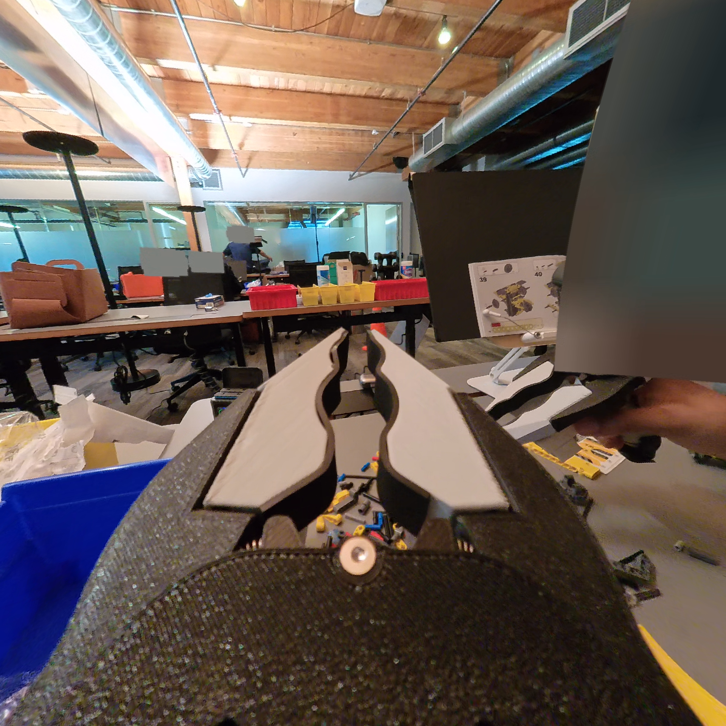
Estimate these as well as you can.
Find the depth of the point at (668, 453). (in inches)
16.4 inches
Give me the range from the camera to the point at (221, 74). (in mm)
4037 millimeters
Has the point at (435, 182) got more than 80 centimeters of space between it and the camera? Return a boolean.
False
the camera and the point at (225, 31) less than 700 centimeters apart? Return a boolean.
True
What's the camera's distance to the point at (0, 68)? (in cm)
342.0 centimeters
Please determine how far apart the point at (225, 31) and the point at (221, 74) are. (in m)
0.964 meters
